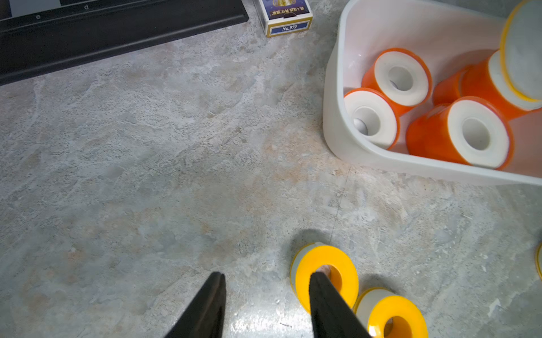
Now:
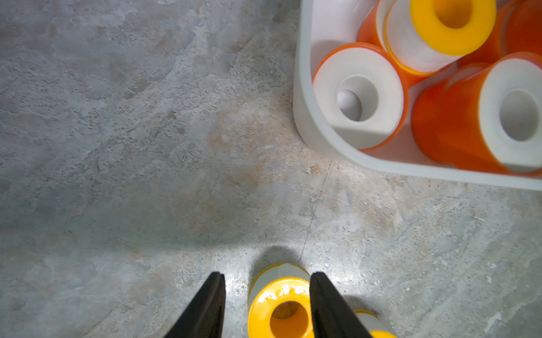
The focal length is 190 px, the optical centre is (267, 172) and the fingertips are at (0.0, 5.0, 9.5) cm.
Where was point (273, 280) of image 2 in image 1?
[310, 255]
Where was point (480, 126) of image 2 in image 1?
[451, 139]
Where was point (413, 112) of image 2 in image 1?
[405, 134]
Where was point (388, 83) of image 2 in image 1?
[385, 112]
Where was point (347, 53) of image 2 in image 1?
[357, 93]
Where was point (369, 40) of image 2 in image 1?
[370, 86]
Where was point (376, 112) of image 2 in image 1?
[380, 131]
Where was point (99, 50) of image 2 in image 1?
[193, 87]
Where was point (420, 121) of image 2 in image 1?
[411, 139]
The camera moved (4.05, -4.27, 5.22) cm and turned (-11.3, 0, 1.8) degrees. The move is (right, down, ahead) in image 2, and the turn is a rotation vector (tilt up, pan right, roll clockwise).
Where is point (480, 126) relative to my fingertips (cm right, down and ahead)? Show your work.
In image 1: (451, 139)
Lens distortion: small
Without the rotation = (451, 139) rotated by (11.3, 0, -1.8) degrees = (460, 92)
Parallax in y = 92 - 126 = -34 px
Pixels from centre = 92 - 172 = -80 px
Depth = (focal length × move down - pixels from centre × move ahead) / parallax = (190 × (-4.27) - (-80) × 5.22) / (-34) = (-811.3 - (-417.6)) / (-34) = -393.7 / (-34) = 11.6 cm
Right of the camera = (x - centre x) × depth / focal length = (480 - 267) × 11.6 / 190 = 13.0 cm
Down from the camera = (y - centre y) × depth / focal length = (126 - 172) × 11.6 / 190 = -2.8 cm
From the fingertips = (right, down, depth) - fingertips = (13.0, -2.8, 11.6) - (0.0, 5.0, 9.5) = (13.0, -7.8, 2.1) cm
Is that point where the fingertips would close? no
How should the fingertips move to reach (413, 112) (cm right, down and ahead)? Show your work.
In image 1: (405, 134)
Lens distortion: small
Without the rotation = (405, 134) rotated by (11.3, 0, -1.8) degrees = (412, 88)
Parallax in y = 88 - 112 = -24 px
Pixels from centre = 88 - 172 = -84 px
Depth = (focal length × move down - pixels from centre × move ahead) / parallax = (190 × (-4.27) - (-84) × 5.22) / (-24) = (-811.3 - (-438.48)) / (-24) = -372.82 / (-24) = 15.5 cm
Right of the camera ≈ 11.9 cm
Down from the camera ≈ -4.6 cm
From the fingertips = (right, down, depth) - fingertips = (11.9, -4.6, 15.5) - (0.0, 5.0, 9.5) = (11.9, -9.6, 6.0) cm
Is that point where the fingertips would close? no
